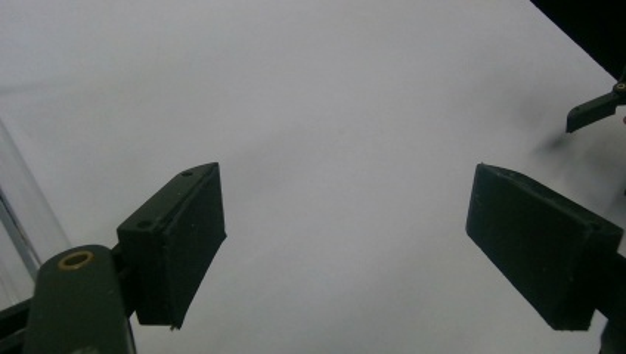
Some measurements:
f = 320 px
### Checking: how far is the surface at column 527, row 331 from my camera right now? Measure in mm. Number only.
228

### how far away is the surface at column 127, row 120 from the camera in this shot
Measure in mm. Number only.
201

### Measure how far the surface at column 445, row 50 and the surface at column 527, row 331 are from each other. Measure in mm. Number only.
263

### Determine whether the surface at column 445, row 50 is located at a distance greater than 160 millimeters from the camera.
Yep.

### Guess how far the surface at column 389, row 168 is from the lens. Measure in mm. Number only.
247

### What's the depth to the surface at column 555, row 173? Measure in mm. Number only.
308

